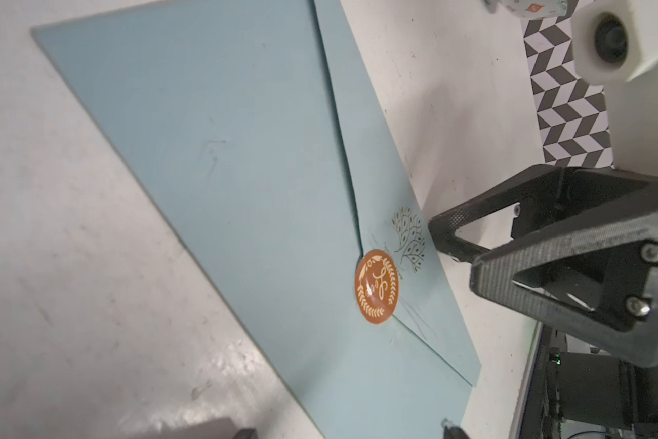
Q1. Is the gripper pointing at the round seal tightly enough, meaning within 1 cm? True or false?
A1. False.

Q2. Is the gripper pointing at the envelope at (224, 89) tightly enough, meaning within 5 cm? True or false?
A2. False.

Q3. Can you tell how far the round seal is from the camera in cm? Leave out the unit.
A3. 15.5

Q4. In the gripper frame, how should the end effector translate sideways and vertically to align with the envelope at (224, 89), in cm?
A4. 3.3 to the left, 8.1 up

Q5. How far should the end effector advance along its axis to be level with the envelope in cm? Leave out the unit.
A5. 5.1

